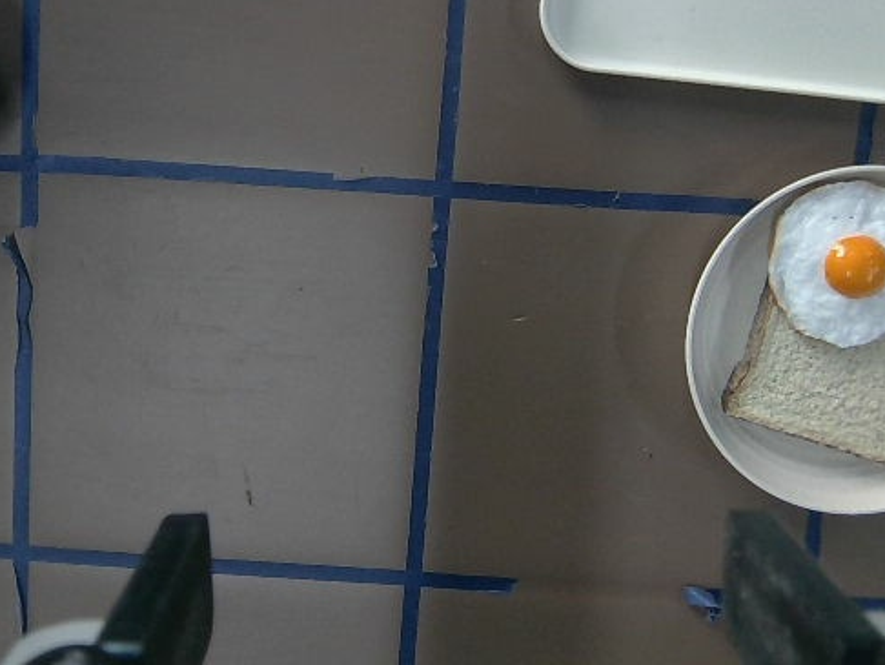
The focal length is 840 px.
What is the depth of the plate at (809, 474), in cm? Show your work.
Actual size ≈ 19.4 cm
Opposite edges: (829, 172), (829, 512)
Apparent size = 512 − 172 = 340 px
Depth = focal length × actual size / apparent size = 840 × 19.4 / 340 = 47.9 cm
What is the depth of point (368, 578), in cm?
51.5
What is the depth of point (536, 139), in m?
0.486
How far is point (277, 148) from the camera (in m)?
0.488
